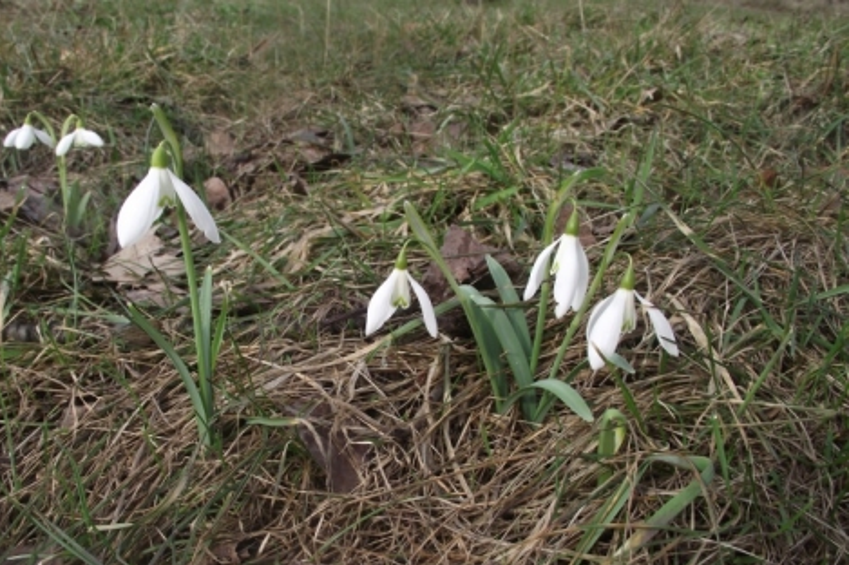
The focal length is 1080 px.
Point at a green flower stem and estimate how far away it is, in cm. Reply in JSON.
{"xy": [194, 288], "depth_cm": 35.2}
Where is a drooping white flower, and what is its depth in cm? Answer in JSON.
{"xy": [158, 200], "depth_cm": 32.8}
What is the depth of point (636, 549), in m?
0.310
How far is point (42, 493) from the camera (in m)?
0.355
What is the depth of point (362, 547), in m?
0.338
